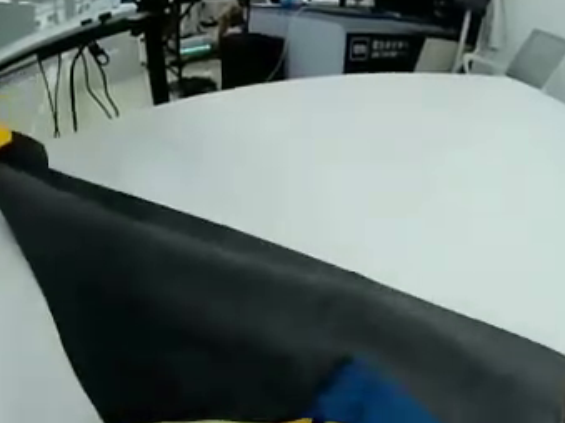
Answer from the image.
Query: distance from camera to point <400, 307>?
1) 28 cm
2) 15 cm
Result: 2
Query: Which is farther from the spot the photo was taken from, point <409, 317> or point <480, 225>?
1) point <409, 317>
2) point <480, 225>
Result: 2
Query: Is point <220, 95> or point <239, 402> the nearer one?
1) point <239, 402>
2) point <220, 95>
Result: 1
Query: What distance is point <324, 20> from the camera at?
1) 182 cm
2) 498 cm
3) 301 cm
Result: 1
